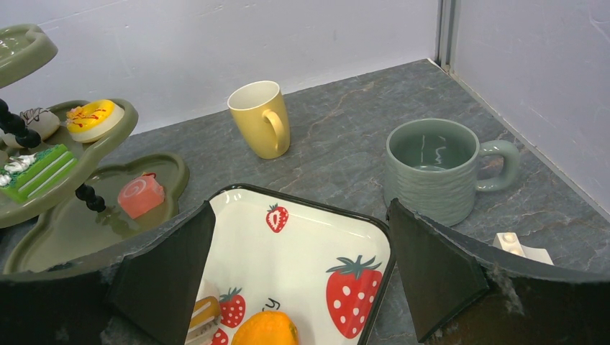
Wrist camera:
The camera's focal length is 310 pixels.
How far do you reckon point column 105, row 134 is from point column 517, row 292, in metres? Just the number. 0.432
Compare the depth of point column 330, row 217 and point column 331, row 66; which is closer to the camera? point column 330, row 217
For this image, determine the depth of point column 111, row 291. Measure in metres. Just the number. 0.070
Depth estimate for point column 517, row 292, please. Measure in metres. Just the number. 0.060
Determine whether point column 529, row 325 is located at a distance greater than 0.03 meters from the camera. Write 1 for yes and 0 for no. 1
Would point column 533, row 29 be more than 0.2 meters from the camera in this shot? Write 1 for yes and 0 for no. 1
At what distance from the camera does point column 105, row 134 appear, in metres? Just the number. 0.378
